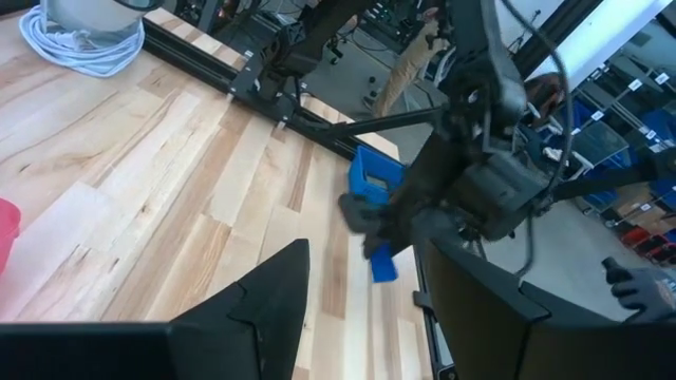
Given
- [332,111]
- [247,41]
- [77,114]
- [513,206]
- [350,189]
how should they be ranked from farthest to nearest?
[247,41]
[332,111]
[350,189]
[77,114]
[513,206]

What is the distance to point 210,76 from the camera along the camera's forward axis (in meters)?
0.638

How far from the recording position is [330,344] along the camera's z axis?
0.414 metres

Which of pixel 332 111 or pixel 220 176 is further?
pixel 332 111

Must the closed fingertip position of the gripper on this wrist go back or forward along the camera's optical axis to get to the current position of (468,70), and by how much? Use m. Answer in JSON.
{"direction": "forward", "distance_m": 0.227}

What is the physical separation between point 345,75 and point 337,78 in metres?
0.219

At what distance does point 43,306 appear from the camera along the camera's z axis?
0.288 meters

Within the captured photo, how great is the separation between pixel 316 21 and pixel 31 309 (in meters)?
0.502

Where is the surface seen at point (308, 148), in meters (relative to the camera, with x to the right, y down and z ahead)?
(-0.062, -0.090, 0.682)

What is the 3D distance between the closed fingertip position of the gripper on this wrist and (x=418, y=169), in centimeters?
29.5

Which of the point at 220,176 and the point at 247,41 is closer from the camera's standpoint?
the point at 220,176

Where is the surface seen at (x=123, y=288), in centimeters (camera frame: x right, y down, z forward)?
(-21.2, 9.3, 33.1)

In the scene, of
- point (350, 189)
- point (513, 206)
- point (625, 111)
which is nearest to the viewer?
point (513, 206)

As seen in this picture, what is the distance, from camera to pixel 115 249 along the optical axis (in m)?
0.351

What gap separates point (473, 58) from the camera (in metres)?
0.337

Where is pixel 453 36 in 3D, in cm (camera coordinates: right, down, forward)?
(12.0, -16.7, 36.1)

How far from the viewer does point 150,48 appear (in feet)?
2.001

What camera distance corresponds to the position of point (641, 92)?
381.2 cm

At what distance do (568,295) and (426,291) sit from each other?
3.063 metres

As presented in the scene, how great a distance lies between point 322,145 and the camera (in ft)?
2.346

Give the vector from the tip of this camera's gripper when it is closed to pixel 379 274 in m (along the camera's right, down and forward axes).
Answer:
(0.043, 0.092, 0.354)

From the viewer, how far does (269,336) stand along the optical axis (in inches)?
2.55

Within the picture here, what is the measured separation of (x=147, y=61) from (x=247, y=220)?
35.7 centimetres

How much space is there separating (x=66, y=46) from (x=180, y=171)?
0.241 meters

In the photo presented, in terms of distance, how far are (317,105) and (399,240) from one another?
505 millimetres

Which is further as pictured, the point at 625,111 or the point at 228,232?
the point at 625,111

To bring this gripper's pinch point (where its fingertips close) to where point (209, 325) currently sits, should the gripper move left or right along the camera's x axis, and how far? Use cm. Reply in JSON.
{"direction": "left", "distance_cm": 3.1}
